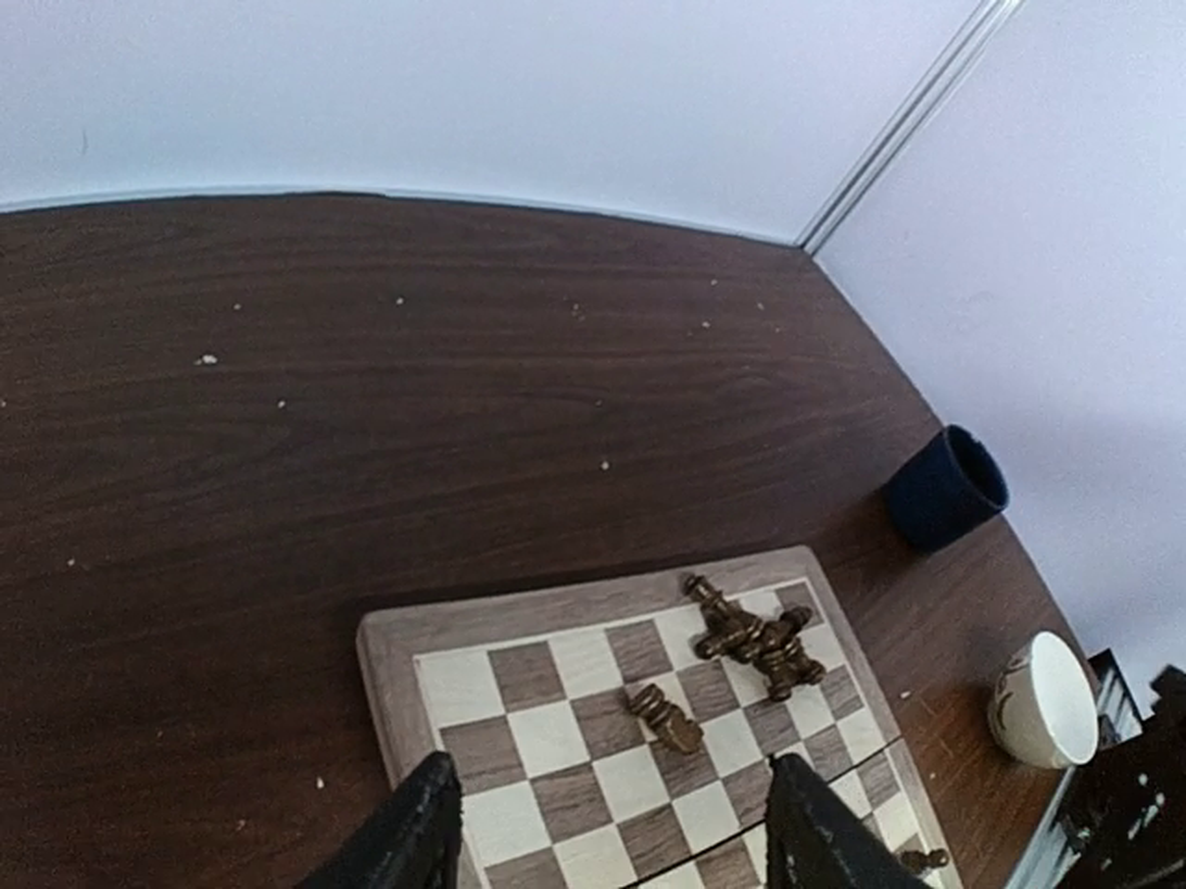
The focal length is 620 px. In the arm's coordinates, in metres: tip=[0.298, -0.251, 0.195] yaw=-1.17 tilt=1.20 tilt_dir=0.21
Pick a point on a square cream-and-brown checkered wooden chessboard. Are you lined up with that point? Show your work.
Square cream-and-brown checkered wooden chessboard: at (508, 684)
Going straight down, the gripper lands at: (423, 856)
Error right in the image ≈ 0.023 m
Error up in the image ≈ 0.077 m
Image right, in the arm's axes = (cos(yaw), sin(yaw)) = (cos(-1.17), sin(-1.17)) = (0.390, -0.921)
Image up, in the arm's axes = (-sin(yaw), cos(yaw)) = (0.921, 0.390)
Move = error right · image right + error up · image up = 0.023 · (0.390, -0.921) + 0.077 · (0.921, 0.390) = (0.080, 0.009) m
Goal = tip + move = (0.298, -0.251) + (0.080, 0.009) = (0.378, -0.242) m
Length of the move = √(0.080² + 0.009²) = 0.081 m
Lined up (within 0.02 m)? 0.081 ≥ 0.02, so no
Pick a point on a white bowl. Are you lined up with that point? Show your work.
White bowl: at (1044, 717)
Going straight down, the gripper lands at: (423, 856)
Error right in the image ≈ 0.408 m
Error up in the image ≈ 0.078 m
Image right, in the arm's axes = (cos(yaw), sin(yaw)) = (cos(-1.17), sin(-1.17)) = (0.390, -0.921)
Image up, in the arm's axes = (-sin(yaw), cos(yaw)) = (0.921, 0.390)
Move = error right · image right + error up · image up = 0.408 · (0.390, -0.921) + 0.078 · (0.921, 0.390) = (0.231, -0.345) m
Goal = tip + move = (0.298, -0.251) + (0.231, -0.345) = (0.529, -0.596) m
Length of the move = √(0.231² + (-0.345)²) = 0.415 m
Lined up (within 0.02 m)? 0.415 ≥ 0.02, so no
